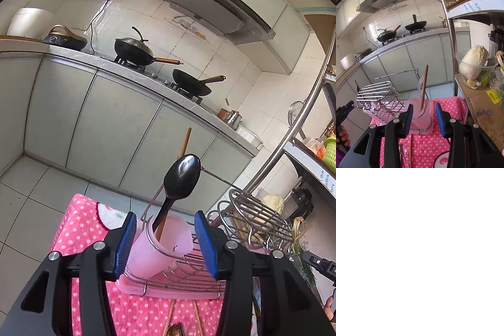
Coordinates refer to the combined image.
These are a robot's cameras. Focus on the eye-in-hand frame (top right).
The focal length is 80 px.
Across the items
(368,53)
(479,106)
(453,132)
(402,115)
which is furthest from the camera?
(368,53)

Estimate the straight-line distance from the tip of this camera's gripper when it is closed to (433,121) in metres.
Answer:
0.23

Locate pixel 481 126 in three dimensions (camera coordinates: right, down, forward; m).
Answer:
(0.227, 0.158, 0.196)

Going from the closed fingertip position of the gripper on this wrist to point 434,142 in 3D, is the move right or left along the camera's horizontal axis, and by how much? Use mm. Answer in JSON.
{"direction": "right", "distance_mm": 46}

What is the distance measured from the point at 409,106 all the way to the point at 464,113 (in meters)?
0.32

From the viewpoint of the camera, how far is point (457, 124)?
0.220ft

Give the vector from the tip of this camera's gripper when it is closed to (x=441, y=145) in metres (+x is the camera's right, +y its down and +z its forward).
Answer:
(0.069, 0.194, 0.094)

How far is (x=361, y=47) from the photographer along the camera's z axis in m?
1.26

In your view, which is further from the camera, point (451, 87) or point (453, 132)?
point (451, 87)

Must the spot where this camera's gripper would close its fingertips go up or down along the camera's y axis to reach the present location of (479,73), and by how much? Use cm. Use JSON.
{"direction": "up", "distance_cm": 8.9}

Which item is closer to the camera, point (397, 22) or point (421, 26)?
point (421, 26)

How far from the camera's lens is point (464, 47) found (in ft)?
2.58

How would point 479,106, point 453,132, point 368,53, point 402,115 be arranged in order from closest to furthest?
point 453,132
point 402,115
point 479,106
point 368,53

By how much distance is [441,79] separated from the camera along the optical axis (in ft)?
3.65

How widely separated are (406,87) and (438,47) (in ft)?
2.49

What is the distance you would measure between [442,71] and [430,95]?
37.6 centimetres

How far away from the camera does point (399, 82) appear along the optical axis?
115.1 centimetres

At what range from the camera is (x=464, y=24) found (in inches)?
24.16

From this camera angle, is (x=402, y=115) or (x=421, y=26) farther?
(x=421, y=26)

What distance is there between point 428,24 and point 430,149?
1.53 m

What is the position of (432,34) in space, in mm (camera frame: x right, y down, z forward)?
(124, -531, 733)

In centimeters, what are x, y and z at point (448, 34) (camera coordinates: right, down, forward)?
(31.0, -54.7, 71.7)

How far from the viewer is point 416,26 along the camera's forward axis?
829 mm

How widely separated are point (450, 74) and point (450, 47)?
401 millimetres

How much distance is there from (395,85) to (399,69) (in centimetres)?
30.9

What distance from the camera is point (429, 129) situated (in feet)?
0.86

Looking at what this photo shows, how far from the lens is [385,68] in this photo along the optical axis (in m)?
1.01
